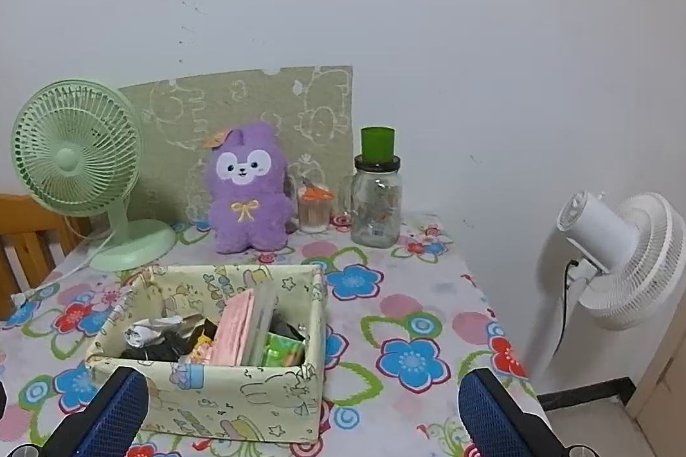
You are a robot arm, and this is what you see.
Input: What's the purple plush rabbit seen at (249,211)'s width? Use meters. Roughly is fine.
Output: Looks like 0.12 m.
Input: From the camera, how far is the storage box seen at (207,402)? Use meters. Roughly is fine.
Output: Maybe 0.29 m.
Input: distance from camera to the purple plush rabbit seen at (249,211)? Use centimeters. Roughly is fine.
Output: It's roughly 61 cm from the lens.
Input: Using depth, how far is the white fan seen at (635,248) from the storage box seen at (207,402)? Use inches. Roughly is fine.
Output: 29 in or so.
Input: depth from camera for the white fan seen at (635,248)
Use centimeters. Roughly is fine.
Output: Estimated at 53 cm.
